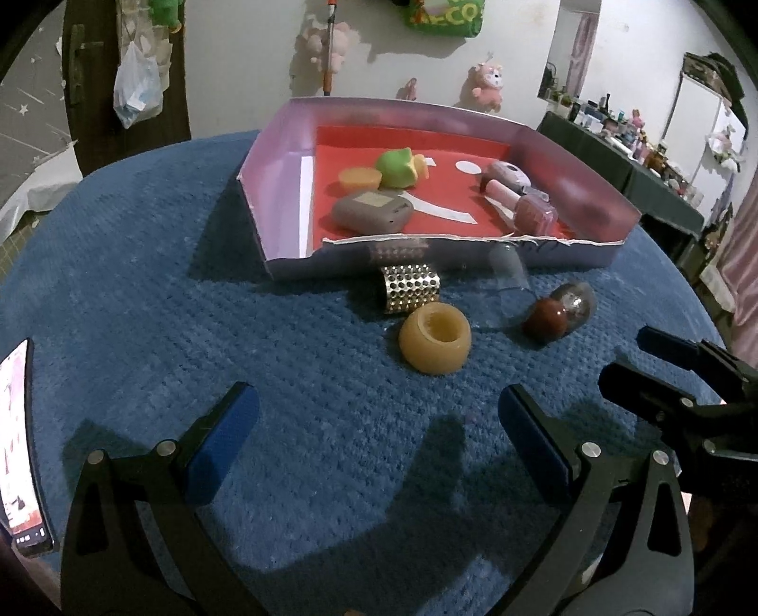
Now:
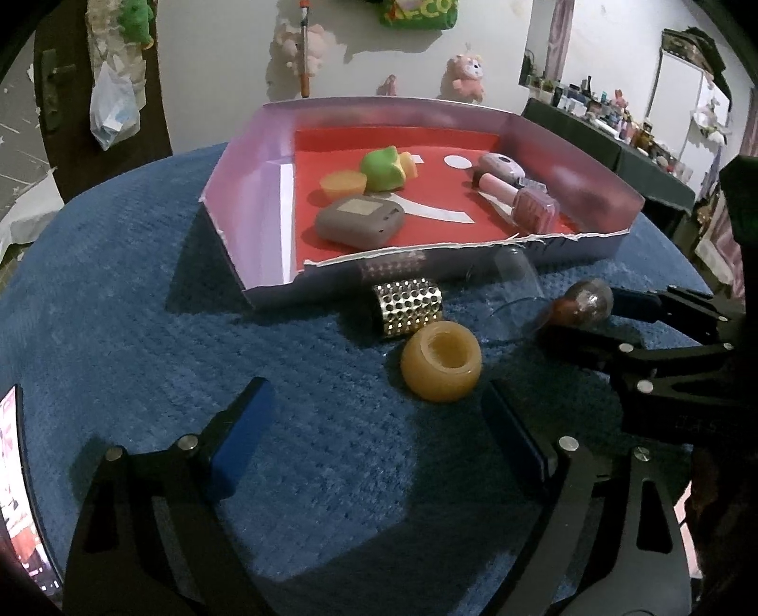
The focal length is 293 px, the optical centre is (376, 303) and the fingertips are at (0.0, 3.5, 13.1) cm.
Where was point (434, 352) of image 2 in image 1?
[429, 329]
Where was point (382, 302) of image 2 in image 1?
[387, 281]
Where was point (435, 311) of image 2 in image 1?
[433, 293]
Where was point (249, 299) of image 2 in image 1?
[269, 269]
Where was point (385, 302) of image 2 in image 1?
[390, 280]
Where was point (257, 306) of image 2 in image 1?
[275, 277]
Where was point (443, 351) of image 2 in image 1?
[437, 328]
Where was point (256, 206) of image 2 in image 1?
[278, 192]
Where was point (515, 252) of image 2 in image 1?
[508, 249]
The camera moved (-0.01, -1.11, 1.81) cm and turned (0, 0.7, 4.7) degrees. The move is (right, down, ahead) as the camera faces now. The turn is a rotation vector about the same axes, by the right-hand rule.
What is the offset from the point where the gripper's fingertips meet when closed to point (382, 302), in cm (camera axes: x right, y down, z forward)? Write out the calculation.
In image 1: (387, 281)
Lens distortion: small
With the camera's turn undone = (387, 281) rotated by (0, -0.7, -4.7) degrees = (382, 280)
Shift in y = 280 - 302 = -22 px
Pixels from centre = 280 - 303 = -23 px
Depth = (focal length × move down - pixels from centre × move ahead) / shift = (293 × (-1.11) - (-23) × 1.81) / (-22) = (-325.23 - (-41.63)) / (-22) = -283.6 / (-22) = 12.9 cm
Right of the camera = (x - centre x) × depth / focal length = (382 - 376) × 12.9 / 293 = 0.3 cm
Down from the camera = (y - centre y) × depth / focal length = (302 - 303) × 12.9 / 293 = 0.0 cm
From the fingertips = (right, down, depth) - fingertips = (0.3, 0.0, 12.9) - (0.0, 3.5, 13.1) = (0.3, -3.5, -0.2) cm
Between the fingers? no
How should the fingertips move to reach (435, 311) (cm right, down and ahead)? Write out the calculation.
In image 1: (433, 293)
Lens distortion: small
With the camera's turn undone = (433, 293) rotated by (0, -0.7, -4.7) degrees = (428, 289)
Shift in y = 289 - 311 = -22 px
Pixels from centre = 289 - 303 = -14 px
Depth = (focal length × move down - pixels from centre × move ahead) / shift = (293 × (-1.11) - (-14) × 1.81) / (-22) = (-325.23 - (-25.34)) / (-22) = -299.89 / (-22) = 13.6 cm
Right of the camera = (x - centre x) × depth / focal length = (435 - 376) × 13.6 / 293 = 2.7 cm
Down from the camera = (y - centre y) × depth / focal length = (311 - 303) × 13.6 / 293 = 0.4 cm
From the fingertips = (right, down, depth) - fingertips = (2.7, 0.4, 13.6) - (0.0, 3.5, 13.1) = (2.7, -3.1, 0.5) cm
Between the fingers? no
